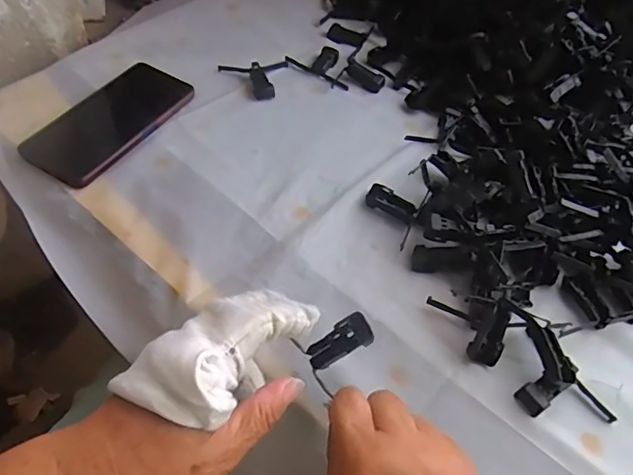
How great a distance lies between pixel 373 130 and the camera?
0.520 metres

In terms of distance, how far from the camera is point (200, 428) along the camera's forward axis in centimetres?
23.3

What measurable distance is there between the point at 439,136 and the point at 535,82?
4.23 inches

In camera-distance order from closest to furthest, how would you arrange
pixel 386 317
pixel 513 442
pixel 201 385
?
pixel 201 385
pixel 513 442
pixel 386 317

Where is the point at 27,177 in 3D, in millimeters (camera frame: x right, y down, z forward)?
(-251, -52, 438)

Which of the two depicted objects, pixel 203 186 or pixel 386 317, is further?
pixel 203 186

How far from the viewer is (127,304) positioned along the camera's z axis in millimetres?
393

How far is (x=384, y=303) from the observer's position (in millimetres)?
405

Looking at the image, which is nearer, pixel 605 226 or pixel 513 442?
pixel 513 442

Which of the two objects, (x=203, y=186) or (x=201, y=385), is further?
(x=203, y=186)

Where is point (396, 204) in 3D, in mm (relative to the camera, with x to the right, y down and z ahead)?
(71, -29, 449)

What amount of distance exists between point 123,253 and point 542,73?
43.0 cm

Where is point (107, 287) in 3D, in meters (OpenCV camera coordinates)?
(-0.166, 0.040, 0.400)

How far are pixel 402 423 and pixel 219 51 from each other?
46.6 cm

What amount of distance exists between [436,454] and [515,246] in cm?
20.0

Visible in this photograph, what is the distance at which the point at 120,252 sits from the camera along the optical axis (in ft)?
1.347

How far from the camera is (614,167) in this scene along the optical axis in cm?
44.3

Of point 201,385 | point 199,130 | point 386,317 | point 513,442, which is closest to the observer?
point 201,385

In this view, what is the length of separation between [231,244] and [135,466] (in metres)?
0.217

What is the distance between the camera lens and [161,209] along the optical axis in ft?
1.418

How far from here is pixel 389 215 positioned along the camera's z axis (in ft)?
1.488

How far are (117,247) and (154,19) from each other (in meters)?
0.340

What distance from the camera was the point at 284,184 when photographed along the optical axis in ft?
1.543
